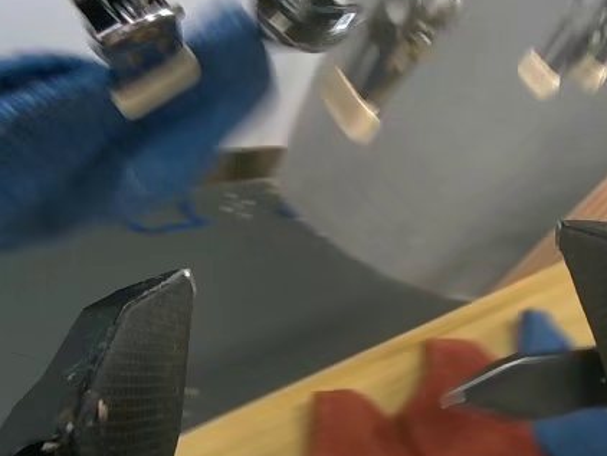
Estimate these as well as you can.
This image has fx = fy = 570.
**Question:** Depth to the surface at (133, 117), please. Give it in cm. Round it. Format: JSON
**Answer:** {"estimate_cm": 16}

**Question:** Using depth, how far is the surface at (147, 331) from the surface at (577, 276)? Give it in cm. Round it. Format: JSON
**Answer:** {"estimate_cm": 8}

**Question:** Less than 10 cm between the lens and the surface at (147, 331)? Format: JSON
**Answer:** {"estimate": true}

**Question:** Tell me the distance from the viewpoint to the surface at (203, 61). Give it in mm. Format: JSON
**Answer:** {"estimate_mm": 164}

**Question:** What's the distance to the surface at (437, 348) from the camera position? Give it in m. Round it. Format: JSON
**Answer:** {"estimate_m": 0.36}

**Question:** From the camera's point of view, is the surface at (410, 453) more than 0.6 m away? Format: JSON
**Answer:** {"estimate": false}

